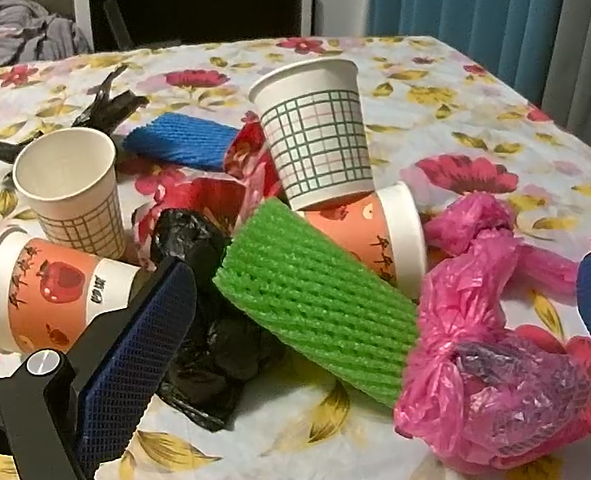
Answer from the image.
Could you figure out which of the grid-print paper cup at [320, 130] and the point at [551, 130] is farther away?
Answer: the point at [551, 130]
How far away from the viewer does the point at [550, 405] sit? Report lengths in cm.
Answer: 15.1 centimeters
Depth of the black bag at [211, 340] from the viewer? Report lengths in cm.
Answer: 22.8 centimeters
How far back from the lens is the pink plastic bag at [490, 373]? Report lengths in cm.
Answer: 16.7 centimeters
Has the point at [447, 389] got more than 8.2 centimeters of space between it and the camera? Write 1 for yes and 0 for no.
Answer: 1
